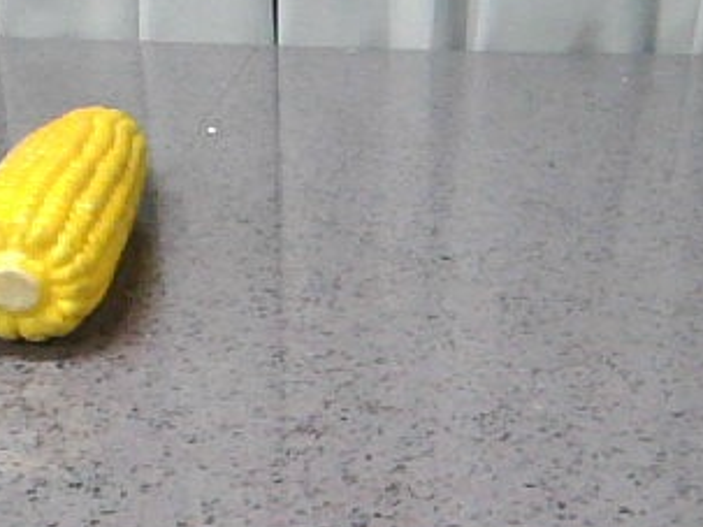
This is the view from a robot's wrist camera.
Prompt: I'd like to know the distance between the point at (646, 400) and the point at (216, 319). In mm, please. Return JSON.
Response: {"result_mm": 138}

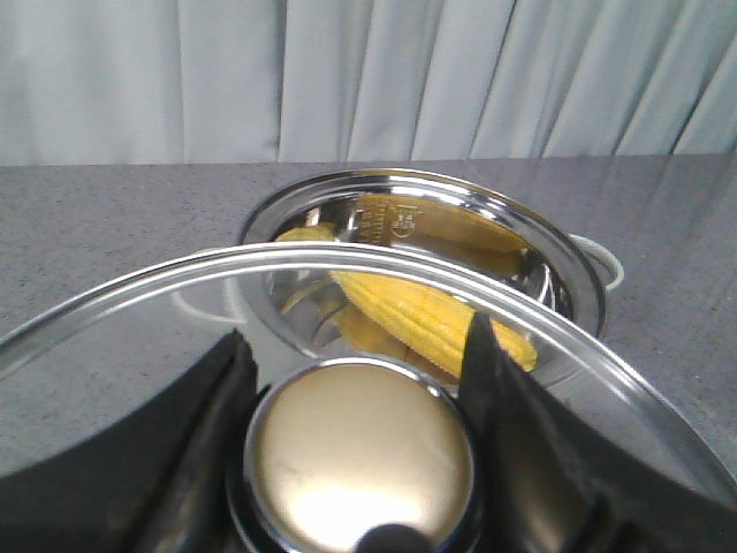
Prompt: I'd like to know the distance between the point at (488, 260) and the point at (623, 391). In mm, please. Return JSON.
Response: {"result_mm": 274}

